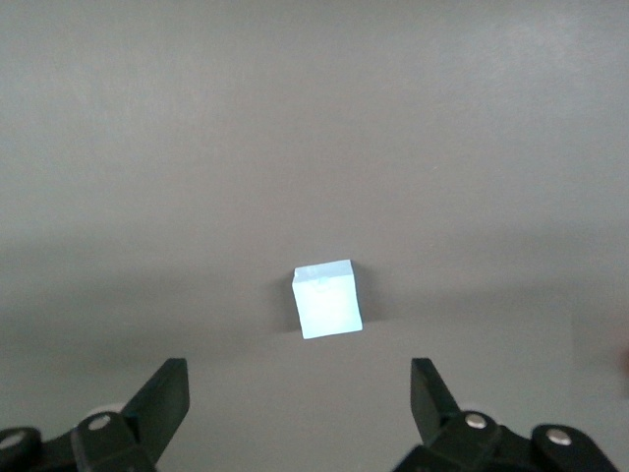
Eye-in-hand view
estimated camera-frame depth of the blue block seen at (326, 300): 36.7 centimeters
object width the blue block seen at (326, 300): 6.0 centimeters
